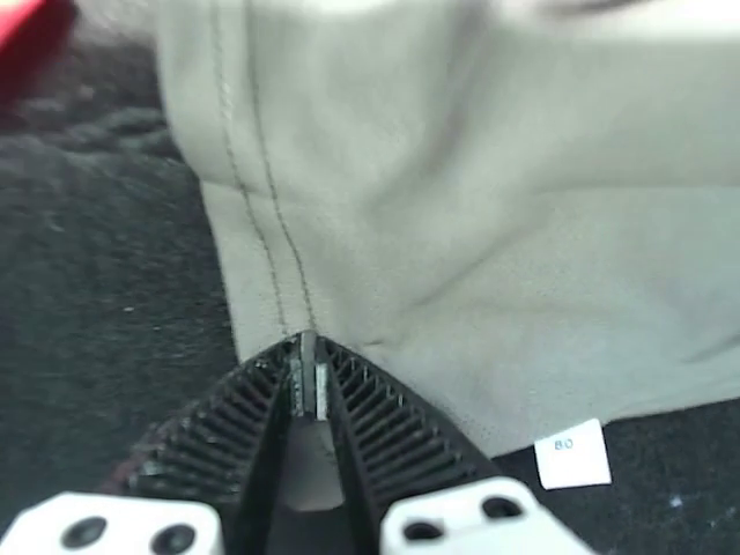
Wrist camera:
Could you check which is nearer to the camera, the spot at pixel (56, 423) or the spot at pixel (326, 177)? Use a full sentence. Of the two, the spot at pixel (56, 423) and the spot at pixel (326, 177), the one nearest the camera is the spot at pixel (326, 177).
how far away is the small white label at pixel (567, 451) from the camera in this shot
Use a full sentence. The small white label at pixel (567, 451) appears at a camera distance of 6.4 inches.
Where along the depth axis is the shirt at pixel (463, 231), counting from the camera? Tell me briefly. The depth of the shirt at pixel (463, 231) is 5.6 inches.
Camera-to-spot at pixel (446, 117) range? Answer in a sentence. The distance from the camera to the spot at pixel (446, 117) comes out to 5.4 inches.
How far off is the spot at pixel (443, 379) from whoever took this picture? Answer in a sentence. The distance from the camera to the spot at pixel (443, 379) comes out to 5.8 inches.
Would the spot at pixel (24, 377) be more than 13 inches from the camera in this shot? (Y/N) N.
